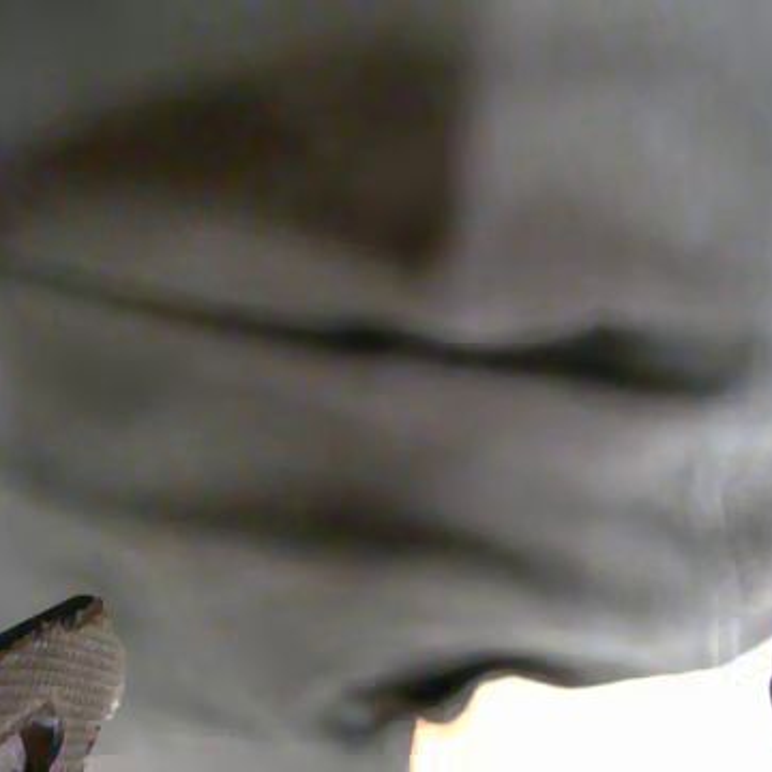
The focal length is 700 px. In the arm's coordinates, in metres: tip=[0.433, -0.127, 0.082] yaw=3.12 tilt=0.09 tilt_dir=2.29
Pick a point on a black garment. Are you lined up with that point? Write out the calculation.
Black garment: at (451, 335)
Where the gripper would land: (420, 347)
Gap right in the picture ~ 0.007 m
Gap up in the picture ~ 0.003 m
Picture right, in the arm's axes = (cos(yaw), sin(yaw)) = (cos(3.12), sin(3.12)) = (-1.000, 0.022)
Picture up, in the arm's axes = (-sin(yaw), cos(yaw)) = (-0.022, -1.000)
Move = gap right * picture right + gap up * picture up = 0.007 * (-1.000, 0.022) + 0.003 * (-0.022, -1.000) = (-0.007, -0.003) m
New position = tip + move = (0.433, -0.127) + (-0.007, -0.003) = (0.426, -0.130) m
Distance to move = sqrt((-0.007)**2 + (-0.003)**2) = 0.008 m
Lined up (within 0.02 m)? 0.008 < 0.02, so yes
